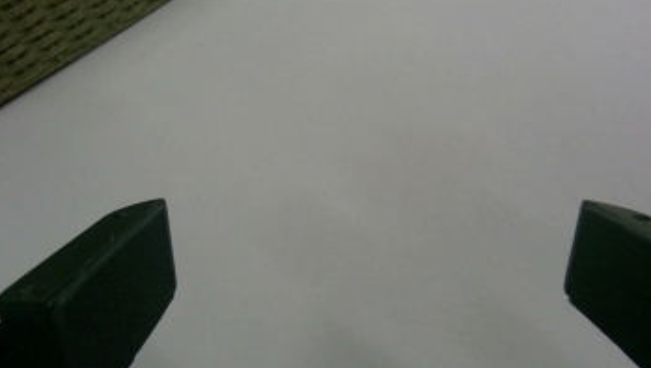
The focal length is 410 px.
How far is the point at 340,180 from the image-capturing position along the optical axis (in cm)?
24.4

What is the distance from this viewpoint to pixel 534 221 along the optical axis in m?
0.208

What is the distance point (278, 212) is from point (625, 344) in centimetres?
18.3

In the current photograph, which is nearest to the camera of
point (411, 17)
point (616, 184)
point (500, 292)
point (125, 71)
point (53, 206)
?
point (500, 292)

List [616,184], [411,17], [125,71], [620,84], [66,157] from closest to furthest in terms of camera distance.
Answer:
[616,184]
[620,84]
[66,157]
[411,17]
[125,71]

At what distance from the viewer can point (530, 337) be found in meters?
0.177

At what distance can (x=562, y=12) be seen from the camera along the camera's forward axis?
0.298 m

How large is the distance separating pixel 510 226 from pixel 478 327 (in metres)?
0.057

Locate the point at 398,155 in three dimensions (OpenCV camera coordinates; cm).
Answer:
(4.4, -1.7, 24.7)

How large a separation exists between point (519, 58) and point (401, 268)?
17.4cm

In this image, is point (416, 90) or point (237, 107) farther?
point (237, 107)

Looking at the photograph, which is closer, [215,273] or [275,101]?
[215,273]

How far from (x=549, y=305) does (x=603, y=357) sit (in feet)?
0.092

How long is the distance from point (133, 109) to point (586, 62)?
0.325 meters

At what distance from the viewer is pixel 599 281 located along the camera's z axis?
8.3 centimetres

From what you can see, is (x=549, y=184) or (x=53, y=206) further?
(x=53, y=206)

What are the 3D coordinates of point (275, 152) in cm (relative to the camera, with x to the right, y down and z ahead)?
(-3.3, -2.1, 26.6)

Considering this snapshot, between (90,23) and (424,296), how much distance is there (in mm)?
358

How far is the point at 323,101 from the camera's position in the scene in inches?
11.21

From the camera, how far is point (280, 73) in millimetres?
310

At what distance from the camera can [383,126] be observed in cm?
26.3

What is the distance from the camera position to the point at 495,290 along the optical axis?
0.629 feet

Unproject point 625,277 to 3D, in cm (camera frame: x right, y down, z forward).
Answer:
(5.8, 1.8, 7.7)
